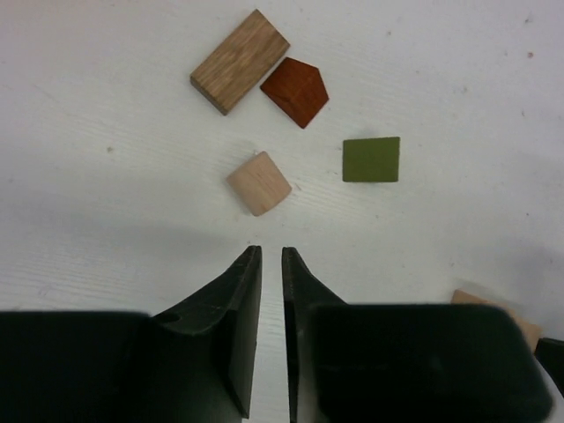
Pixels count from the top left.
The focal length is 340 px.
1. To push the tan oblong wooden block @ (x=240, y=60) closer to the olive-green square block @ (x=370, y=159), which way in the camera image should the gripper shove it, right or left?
right
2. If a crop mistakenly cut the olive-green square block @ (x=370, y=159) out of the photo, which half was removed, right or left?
right
